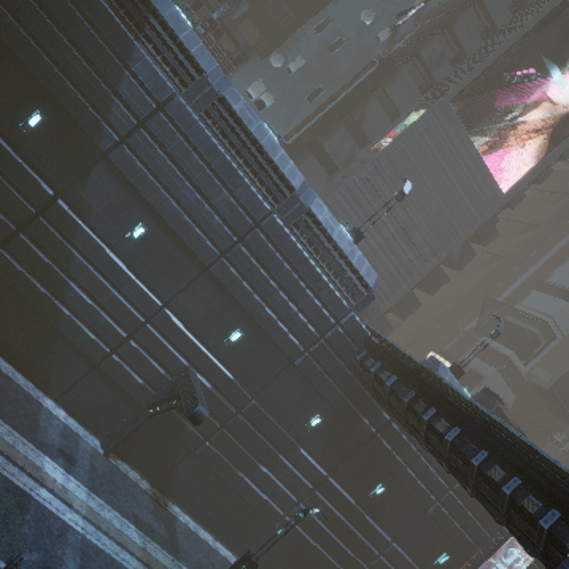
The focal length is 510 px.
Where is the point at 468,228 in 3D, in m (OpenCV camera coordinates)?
(13.12, -4.17, 37.47)

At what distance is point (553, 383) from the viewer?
52152mm

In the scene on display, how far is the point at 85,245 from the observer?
62.9 feet

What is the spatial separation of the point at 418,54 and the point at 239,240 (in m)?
23.8

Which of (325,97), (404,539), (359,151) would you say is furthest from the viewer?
(359,151)

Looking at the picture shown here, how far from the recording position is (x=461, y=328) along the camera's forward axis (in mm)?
60097

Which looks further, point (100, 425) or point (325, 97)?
point (325, 97)

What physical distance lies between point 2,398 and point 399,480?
19.3 metres

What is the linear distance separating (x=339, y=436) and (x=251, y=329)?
734 centimetres

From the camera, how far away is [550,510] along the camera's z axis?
1375 cm

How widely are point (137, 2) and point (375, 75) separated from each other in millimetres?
21714

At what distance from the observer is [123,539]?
17.8 metres

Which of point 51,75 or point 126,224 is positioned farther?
point 126,224

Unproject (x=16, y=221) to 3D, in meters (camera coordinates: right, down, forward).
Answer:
(-9.97, -2.36, 18.19)

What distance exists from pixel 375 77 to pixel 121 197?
77.8ft

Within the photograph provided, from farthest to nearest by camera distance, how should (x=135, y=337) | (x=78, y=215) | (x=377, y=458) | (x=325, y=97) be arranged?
(x=325, y=97)
(x=377, y=458)
(x=135, y=337)
(x=78, y=215)

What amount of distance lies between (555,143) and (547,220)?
28.4m

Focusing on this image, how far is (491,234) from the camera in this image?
41.9m

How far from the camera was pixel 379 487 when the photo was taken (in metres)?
26.9

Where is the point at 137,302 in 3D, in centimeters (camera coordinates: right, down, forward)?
(-602, 70, 2038)

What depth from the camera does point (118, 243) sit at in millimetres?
19744

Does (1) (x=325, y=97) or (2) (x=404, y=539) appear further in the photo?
(1) (x=325, y=97)

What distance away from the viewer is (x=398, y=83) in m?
36.1
